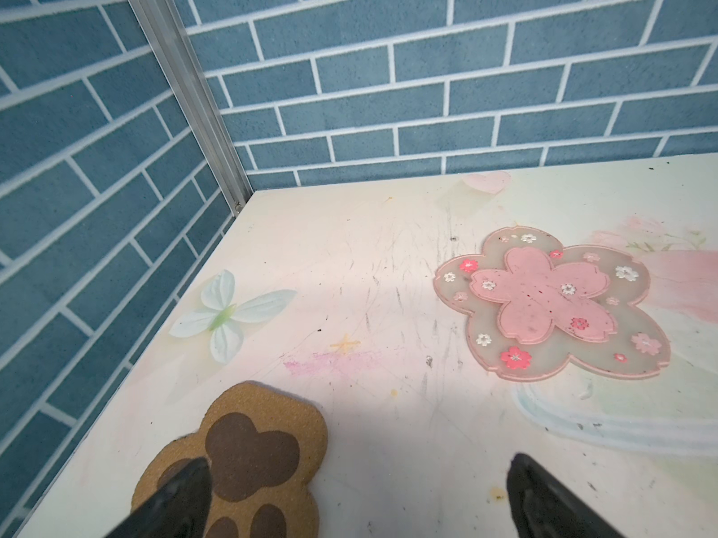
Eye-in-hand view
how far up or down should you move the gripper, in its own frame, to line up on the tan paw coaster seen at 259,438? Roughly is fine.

down 8 cm

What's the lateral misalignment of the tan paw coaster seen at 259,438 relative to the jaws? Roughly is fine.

left 6 cm

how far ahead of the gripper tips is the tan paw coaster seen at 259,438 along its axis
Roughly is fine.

7 cm

